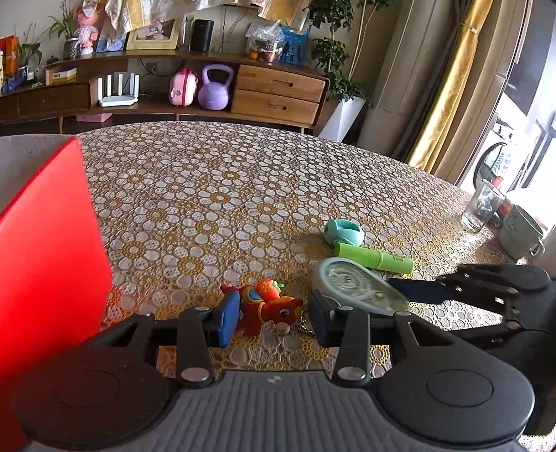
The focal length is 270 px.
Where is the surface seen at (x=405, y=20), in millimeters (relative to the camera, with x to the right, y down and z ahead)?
(785, -1261, 1128)

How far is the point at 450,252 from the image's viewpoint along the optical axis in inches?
11.41

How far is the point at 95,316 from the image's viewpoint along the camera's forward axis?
0.13 meters

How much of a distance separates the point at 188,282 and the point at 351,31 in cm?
173.2

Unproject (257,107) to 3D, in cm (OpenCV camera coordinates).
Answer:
(-11.1, -66.0, 138.6)

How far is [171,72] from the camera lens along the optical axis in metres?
1.41

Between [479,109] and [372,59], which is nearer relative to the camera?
[479,109]

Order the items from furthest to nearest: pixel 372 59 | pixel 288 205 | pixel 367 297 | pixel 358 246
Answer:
pixel 372 59 > pixel 288 205 > pixel 358 246 > pixel 367 297

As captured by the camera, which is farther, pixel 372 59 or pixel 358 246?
pixel 372 59

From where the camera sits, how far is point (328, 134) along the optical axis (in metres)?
1.61

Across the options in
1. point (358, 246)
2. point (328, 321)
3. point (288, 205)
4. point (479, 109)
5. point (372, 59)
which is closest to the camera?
point (328, 321)

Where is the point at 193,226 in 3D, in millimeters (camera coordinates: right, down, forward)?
(-72, 0, 221)

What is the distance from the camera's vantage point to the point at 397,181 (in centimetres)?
40.6

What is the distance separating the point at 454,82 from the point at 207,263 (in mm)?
1671

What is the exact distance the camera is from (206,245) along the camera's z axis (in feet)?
0.68

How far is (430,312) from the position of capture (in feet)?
0.68

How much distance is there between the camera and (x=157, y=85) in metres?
1.42

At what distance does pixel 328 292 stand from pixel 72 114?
5.528 feet

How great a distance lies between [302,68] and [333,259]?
1569 mm

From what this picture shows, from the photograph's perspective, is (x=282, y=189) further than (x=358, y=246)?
Yes

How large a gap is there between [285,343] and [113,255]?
0.467 feet

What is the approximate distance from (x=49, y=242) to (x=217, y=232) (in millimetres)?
150

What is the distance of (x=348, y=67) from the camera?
4.652 feet
